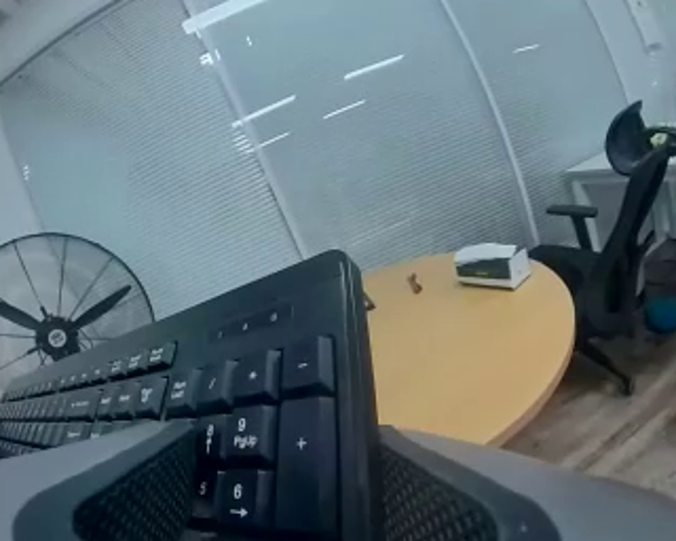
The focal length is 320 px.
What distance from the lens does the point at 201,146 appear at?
1.18m

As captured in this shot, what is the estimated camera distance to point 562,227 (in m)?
1.53

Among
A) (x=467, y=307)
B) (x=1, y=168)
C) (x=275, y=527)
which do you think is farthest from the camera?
(x=1, y=168)

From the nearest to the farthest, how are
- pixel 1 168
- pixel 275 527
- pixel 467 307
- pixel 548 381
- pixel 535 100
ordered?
pixel 275 527, pixel 548 381, pixel 467 307, pixel 1 168, pixel 535 100

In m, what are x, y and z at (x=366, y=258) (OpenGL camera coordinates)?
(0.125, 0.050, -1.396)

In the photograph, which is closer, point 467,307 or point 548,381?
point 548,381

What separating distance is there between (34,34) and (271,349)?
1.93 meters

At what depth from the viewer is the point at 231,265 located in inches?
51.10

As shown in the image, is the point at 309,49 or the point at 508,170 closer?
the point at 309,49

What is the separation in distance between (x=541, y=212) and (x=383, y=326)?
1.23 meters

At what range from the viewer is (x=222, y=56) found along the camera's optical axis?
1.13m

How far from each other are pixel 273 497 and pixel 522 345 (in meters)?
0.56

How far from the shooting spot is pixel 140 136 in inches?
44.10

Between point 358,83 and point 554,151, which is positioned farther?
point 554,151

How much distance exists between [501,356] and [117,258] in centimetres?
125.2

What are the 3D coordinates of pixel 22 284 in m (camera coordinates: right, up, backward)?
(-1.053, -0.049, -0.760)

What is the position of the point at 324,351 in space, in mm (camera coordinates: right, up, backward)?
(-4, -28, -108)

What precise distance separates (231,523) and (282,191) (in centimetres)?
128.2

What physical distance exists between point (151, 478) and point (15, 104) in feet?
6.19

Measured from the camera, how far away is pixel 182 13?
104.9 cm

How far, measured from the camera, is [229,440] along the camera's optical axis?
0.318 ft

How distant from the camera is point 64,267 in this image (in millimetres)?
883

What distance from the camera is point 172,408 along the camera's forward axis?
0.11 m
